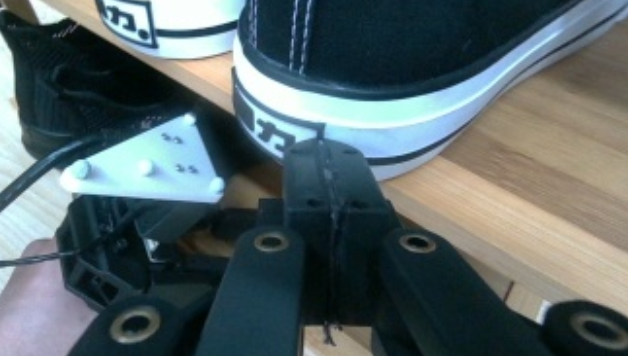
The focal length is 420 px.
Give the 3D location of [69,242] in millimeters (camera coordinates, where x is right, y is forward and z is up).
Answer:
(-123, 203, -32)

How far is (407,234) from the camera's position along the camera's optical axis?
0.077 meters

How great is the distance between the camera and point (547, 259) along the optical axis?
0.114 m

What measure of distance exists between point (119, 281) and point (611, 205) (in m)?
0.190

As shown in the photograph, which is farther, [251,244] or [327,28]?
[327,28]

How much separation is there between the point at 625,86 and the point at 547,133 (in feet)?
0.151

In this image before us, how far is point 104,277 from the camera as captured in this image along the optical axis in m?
0.190

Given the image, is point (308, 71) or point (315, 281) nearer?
point (315, 281)

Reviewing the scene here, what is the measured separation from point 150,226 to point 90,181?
0.166ft

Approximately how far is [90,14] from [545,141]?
0.590 ft

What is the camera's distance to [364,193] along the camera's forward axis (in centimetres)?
8.4

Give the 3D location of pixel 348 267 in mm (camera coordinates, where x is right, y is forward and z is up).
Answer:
(6, 82, -17)

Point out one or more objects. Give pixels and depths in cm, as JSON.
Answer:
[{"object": "pale grey three-cornered plate", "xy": [144, 160], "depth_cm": 16.8}]

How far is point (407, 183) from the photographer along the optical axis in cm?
12.6

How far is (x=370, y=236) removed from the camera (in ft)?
0.264

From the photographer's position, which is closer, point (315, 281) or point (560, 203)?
point (315, 281)

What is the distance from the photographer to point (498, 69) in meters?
0.125

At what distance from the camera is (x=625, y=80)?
0.551ft
